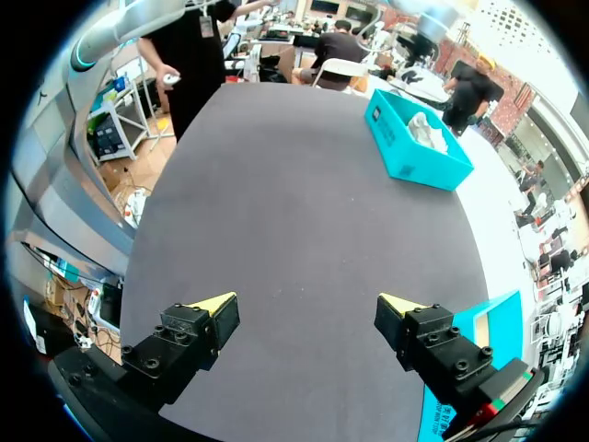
Operator: Tell me how far into the scene the surface at <226, 264> sits, measured from the camera. Measure in cm. Roughly is fine. Digits only.
Robot: 33
Operator: Guess how far the surface at <460, 220> is from the lens. Measure in cm. Roughly is fine. Digits only.
Robot: 50
Operator: Say the depth of the surface at <376, 214>. Measure in cm. Roughly is fine. Digits only.
Robot: 44
Operator: What depth does the camera see the surface at <340, 303> at? Measure in cm. Roughly is fine. Digits only.
Robot: 33
Operator: Range to the surface at <457, 181>? Measure in cm. Roughly is fine. Digits only.
Robot: 51
Operator: Distance of the surface at <322, 304> from the lens? Measure in cm. Roughly is fine. Digits only.
Robot: 33
